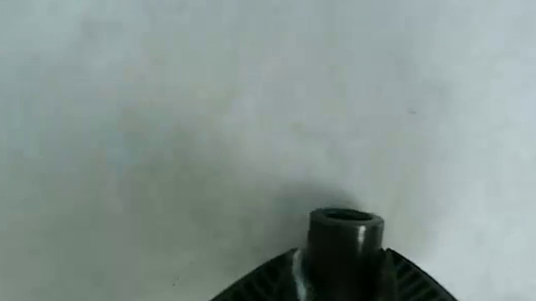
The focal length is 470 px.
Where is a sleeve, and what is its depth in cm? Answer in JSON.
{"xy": [341, 292], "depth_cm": 12.4}
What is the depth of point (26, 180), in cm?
13.8
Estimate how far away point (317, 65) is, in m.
0.136
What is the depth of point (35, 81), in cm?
13.2
